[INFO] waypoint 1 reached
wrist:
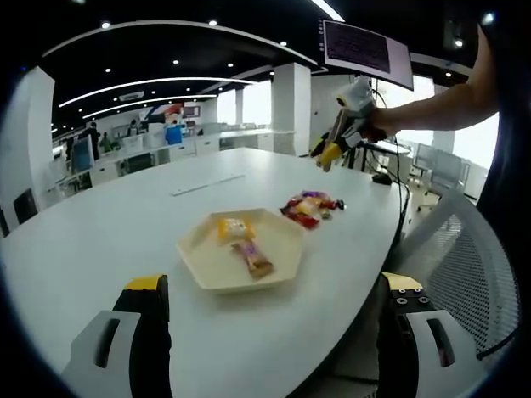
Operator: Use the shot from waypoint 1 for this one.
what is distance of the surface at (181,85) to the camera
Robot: ~5.11 m
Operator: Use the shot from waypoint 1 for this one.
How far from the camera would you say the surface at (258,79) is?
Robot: ~4.98 m
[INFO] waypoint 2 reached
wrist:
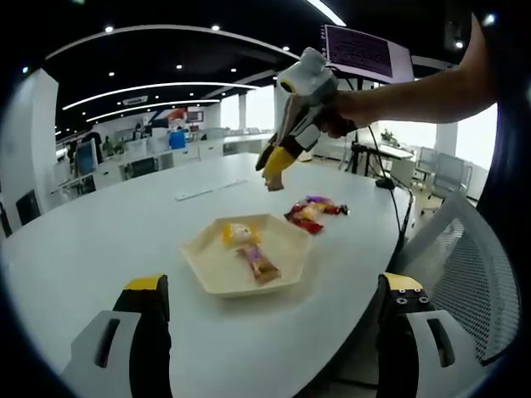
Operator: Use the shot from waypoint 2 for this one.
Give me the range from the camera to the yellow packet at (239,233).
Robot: ~0.33 m
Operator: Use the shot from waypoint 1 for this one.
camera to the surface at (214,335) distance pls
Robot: ~0.16 m
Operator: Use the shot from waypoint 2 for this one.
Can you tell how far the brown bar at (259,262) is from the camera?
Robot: ~0.26 m
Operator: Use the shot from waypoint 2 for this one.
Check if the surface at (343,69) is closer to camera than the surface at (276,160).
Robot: No
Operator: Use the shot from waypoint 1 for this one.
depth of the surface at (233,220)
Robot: ~0.36 m
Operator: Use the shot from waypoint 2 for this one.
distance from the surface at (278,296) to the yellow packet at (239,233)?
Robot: ~0.15 m
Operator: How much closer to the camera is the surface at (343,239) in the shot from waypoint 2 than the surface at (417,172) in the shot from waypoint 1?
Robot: 2.85 m
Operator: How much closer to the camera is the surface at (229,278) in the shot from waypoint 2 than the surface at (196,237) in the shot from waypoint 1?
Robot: 0.06 m
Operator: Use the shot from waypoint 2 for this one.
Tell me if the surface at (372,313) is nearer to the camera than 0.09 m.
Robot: No
